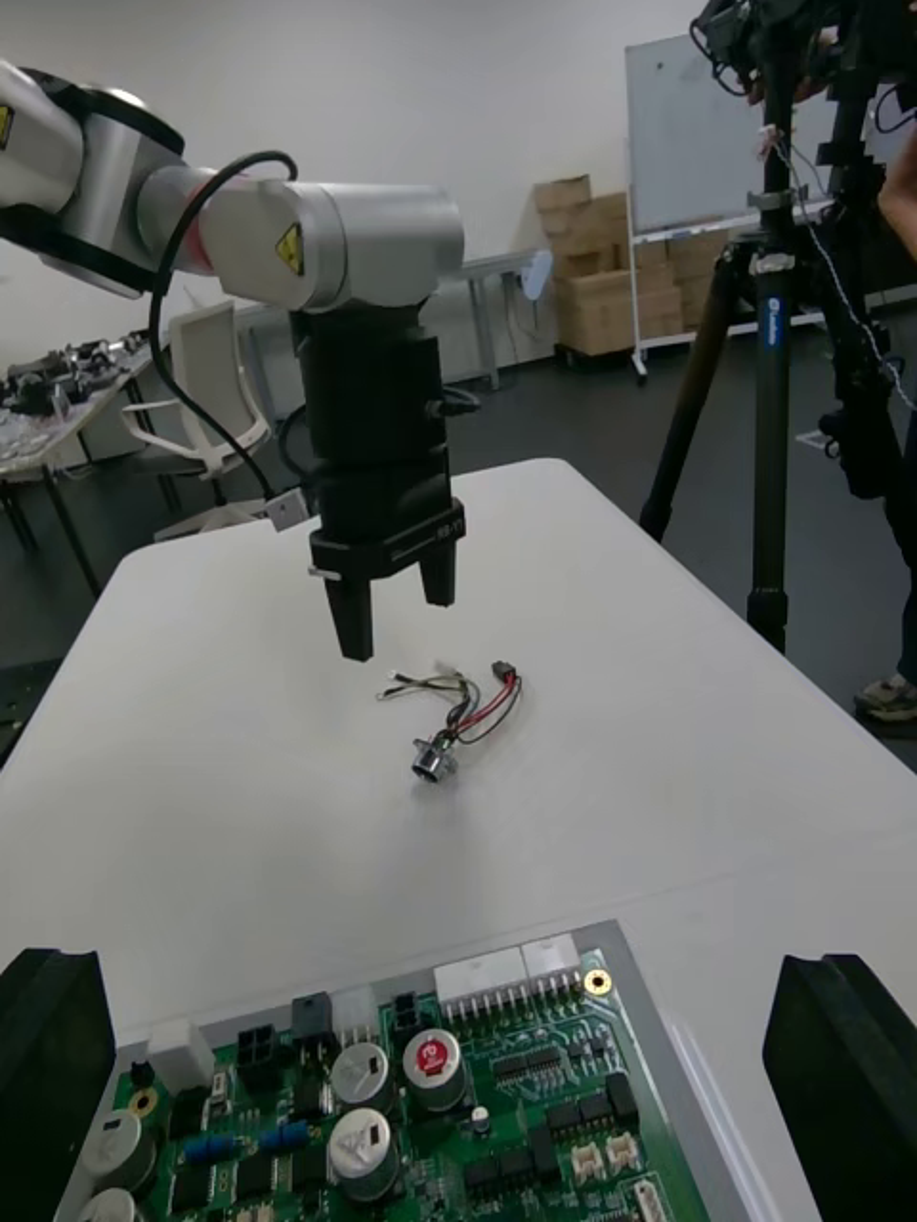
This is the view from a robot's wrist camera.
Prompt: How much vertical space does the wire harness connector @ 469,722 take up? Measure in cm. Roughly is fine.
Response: about 2 cm

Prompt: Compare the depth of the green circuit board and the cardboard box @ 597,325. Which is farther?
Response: the cardboard box

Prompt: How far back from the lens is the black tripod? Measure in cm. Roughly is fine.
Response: about 93 cm

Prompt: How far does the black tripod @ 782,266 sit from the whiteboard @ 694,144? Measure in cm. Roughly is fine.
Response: about 391 cm

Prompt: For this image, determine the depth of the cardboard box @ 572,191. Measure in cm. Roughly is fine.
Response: about 477 cm

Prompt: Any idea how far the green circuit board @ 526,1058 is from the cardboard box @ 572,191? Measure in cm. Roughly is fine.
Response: about 541 cm

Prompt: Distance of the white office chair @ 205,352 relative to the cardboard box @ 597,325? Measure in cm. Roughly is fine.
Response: about 287 cm

